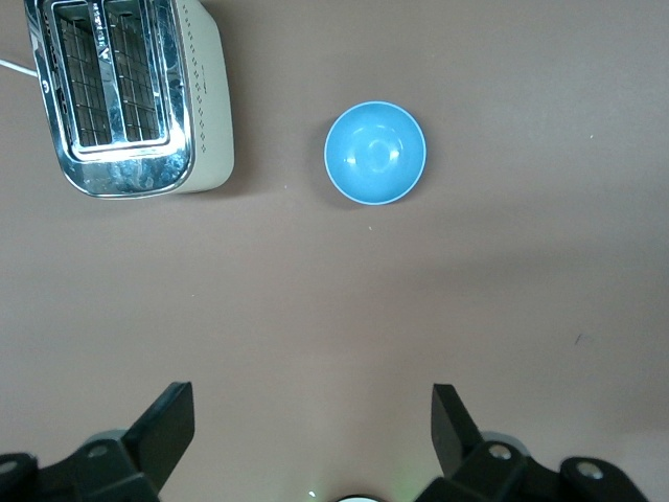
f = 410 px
In the wrist camera image, the vertical offset of the toaster at 133,78 from the gripper's pointing line is 233 mm up.
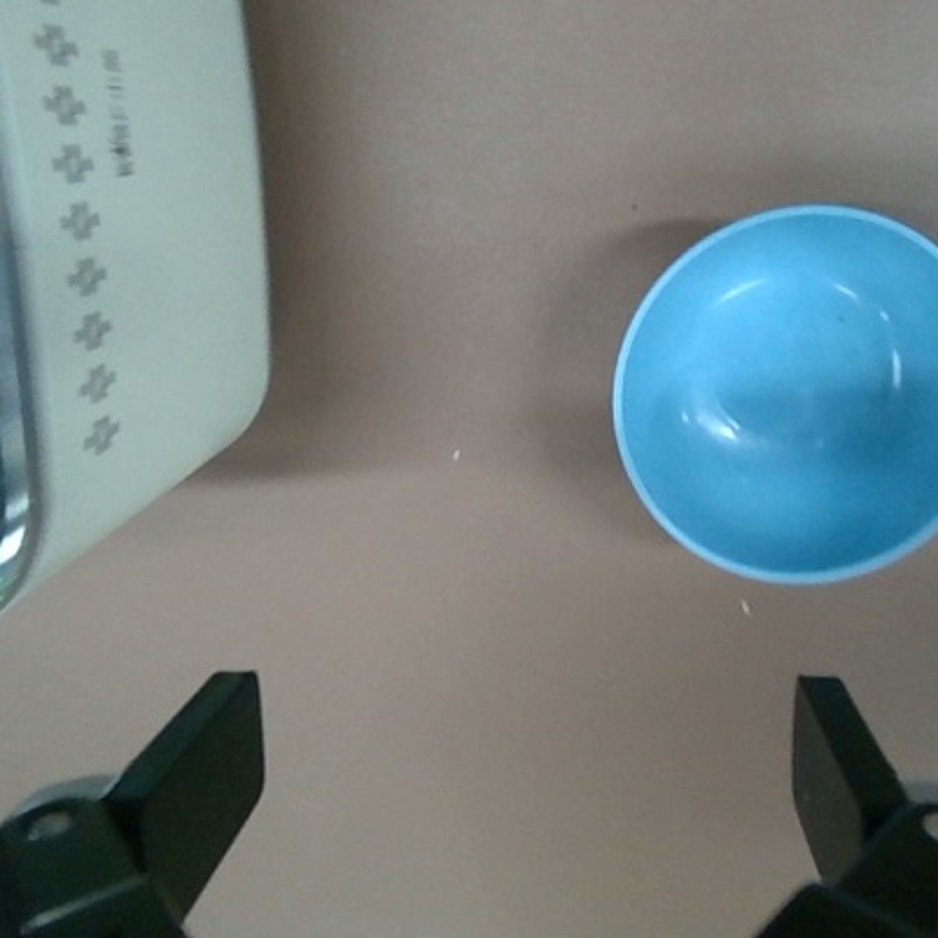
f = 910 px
In the wrist camera image, the vertical offset of the blue bowl at 813,388 from the gripper's pointing line is 45 mm up.
